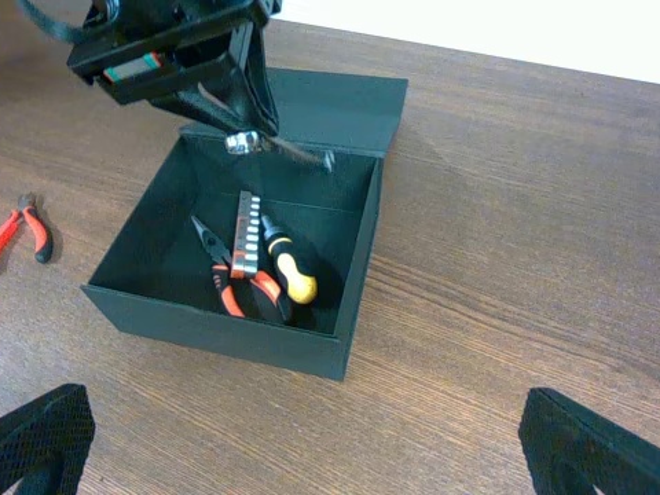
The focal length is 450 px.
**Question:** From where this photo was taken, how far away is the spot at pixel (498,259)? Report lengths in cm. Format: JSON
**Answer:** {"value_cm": 43.0}

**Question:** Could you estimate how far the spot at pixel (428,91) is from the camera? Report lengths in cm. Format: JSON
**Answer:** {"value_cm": 58.9}

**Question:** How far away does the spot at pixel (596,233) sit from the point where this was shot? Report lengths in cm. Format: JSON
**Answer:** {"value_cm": 44.7}

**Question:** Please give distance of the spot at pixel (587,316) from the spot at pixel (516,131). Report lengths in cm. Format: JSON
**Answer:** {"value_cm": 24.5}

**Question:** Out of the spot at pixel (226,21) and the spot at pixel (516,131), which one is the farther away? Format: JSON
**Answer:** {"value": "spot at pixel (516,131)"}

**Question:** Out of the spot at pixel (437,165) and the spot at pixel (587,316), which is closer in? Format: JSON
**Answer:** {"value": "spot at pixel (587,316)"}

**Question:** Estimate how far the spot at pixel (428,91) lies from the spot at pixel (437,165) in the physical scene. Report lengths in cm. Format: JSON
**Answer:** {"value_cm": 13.9}

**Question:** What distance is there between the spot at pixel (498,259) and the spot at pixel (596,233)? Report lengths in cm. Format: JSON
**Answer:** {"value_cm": 10.5}

